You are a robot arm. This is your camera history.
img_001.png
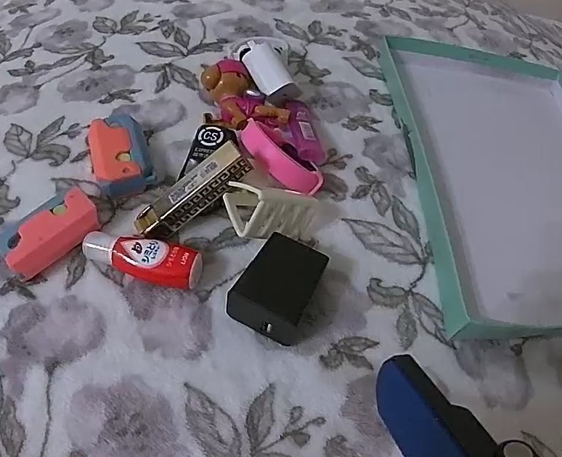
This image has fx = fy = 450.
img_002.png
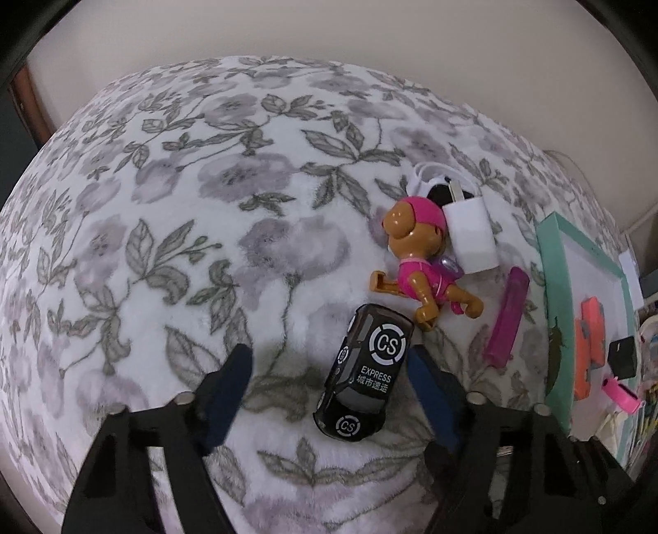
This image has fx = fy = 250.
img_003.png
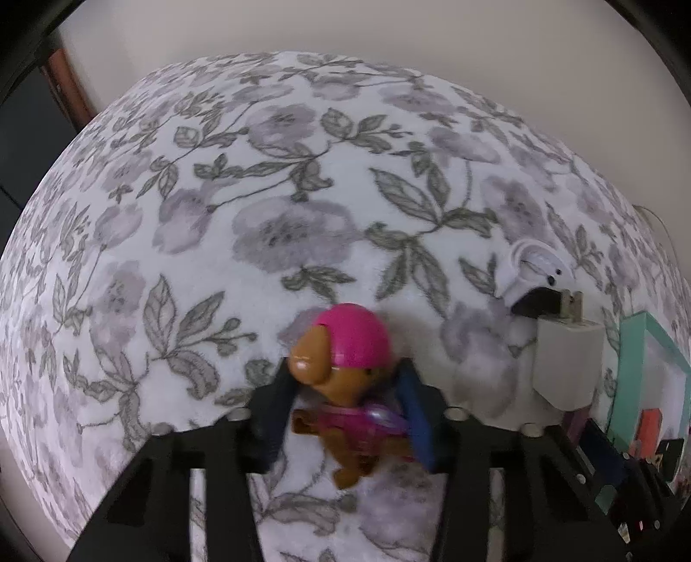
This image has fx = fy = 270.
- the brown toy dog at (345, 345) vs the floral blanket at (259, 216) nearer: the brown toy dog
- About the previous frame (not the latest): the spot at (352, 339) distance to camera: 0.121 m
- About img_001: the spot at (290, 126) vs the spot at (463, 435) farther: the spot at (290, 126)
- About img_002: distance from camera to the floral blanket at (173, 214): 0.155 m
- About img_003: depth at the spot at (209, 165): 0.172 m
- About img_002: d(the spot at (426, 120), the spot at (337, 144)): 0.131 m
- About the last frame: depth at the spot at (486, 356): 0.129 m
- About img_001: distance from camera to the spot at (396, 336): 0.264 m
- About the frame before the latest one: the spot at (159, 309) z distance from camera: 0.129 m
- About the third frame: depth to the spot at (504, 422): 0.116 m
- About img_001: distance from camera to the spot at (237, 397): 0.232 m
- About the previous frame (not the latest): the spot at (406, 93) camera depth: 0.256 m
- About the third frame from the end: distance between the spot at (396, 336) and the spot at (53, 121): 0.321 m
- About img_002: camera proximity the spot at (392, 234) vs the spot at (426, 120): the spot at (392, 234)
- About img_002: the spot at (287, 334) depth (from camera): 0.134 m
